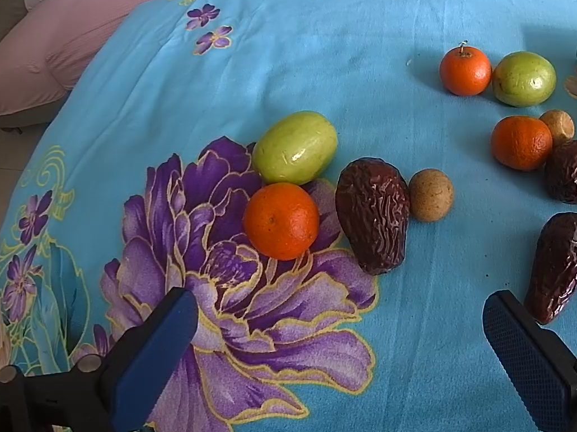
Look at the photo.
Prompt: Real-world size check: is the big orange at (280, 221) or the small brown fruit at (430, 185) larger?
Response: The big orange

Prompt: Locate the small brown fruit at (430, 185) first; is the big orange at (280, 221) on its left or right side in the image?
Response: Left

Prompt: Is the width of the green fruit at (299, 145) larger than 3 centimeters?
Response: Yes

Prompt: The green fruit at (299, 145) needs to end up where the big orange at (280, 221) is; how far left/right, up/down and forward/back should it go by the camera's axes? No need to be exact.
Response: 1 centimeter left; 4 centimeters down; 2 centimeters back

